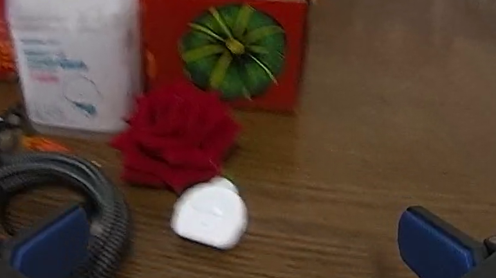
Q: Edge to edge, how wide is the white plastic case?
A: Around 3.1 cm across.
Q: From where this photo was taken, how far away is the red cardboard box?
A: Depth: 25.6 cm.
